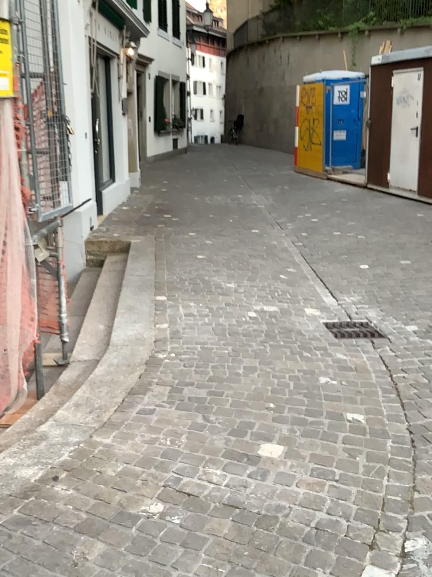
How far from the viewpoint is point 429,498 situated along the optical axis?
2.70 m

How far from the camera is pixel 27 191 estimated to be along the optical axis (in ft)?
12.9

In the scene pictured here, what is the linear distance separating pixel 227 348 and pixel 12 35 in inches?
89.4

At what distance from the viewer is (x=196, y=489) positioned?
2719 mm

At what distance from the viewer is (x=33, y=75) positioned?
13.1ft

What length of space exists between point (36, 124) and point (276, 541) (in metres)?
2.88

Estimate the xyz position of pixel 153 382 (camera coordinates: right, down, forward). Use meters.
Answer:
(-0.36, 0.54, 3.79)

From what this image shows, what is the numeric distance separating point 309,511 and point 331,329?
89.6 inches

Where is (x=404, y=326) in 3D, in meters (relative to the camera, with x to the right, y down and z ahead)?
(1.39, 0.28, 4.82)

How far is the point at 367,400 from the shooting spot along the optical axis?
363 cm

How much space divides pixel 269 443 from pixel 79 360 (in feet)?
5.74

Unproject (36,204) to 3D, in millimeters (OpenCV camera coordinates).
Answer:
(-1116, -525, 4075)

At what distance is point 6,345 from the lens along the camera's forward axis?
394 cm

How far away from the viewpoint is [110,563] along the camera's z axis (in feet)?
7.49

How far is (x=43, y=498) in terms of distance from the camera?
8.63 ft

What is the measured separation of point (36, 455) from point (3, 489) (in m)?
0.30

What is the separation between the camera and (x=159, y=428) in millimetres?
3238
